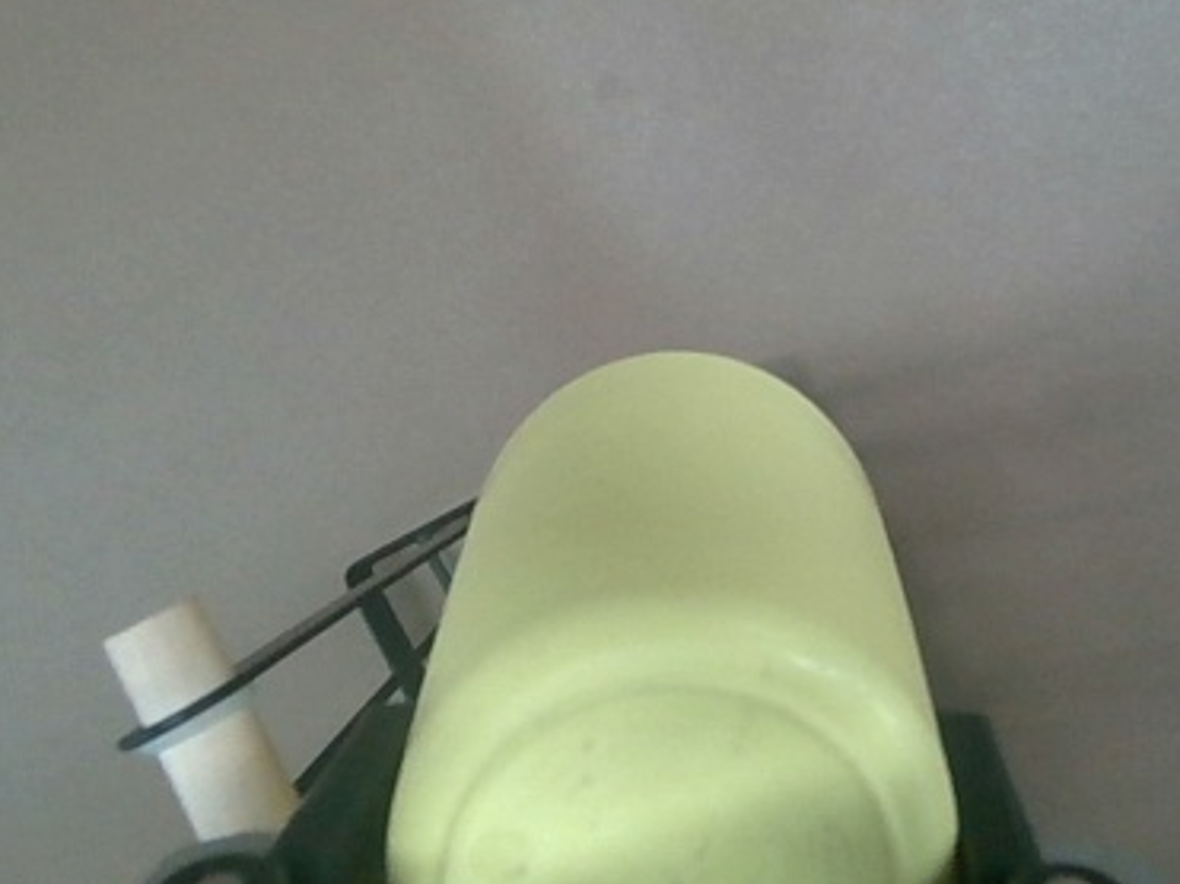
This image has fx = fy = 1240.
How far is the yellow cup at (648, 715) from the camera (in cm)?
12.8
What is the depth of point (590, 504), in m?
0.148
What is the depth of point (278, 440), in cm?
35.5
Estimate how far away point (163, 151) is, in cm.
35.3
